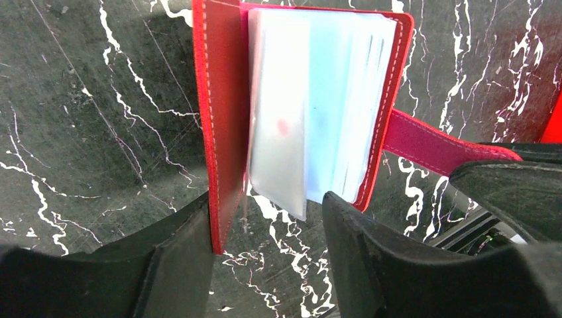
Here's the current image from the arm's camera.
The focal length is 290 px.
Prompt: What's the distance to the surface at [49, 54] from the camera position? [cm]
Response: 12.3

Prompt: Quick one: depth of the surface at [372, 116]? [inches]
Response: 5.2

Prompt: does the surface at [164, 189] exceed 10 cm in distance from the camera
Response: Yes.

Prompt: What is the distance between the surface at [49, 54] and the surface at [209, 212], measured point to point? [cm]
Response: 9.8

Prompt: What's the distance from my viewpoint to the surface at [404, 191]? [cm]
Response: 28.6

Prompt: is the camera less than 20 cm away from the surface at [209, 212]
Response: Yes.

